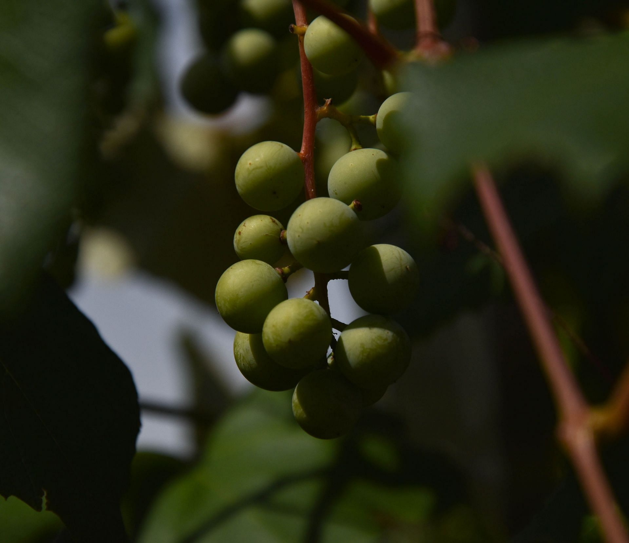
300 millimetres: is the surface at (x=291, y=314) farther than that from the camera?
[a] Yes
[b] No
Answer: [b] No
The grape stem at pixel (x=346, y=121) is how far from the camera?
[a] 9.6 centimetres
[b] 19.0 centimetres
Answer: [b] 19.0 centimetres
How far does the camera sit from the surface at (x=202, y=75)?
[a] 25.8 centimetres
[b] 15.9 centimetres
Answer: [a] 25.8 centimetres
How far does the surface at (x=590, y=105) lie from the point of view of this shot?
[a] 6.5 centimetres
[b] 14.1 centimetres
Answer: [b] 14.1 centimetres
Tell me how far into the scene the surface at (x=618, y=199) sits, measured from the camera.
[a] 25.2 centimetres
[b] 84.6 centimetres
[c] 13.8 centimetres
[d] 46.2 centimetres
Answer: [a] 25.2 centimetres
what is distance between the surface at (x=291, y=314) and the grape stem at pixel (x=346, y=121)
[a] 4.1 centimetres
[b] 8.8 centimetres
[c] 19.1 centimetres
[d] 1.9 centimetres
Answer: [a] 4.1 centimetres
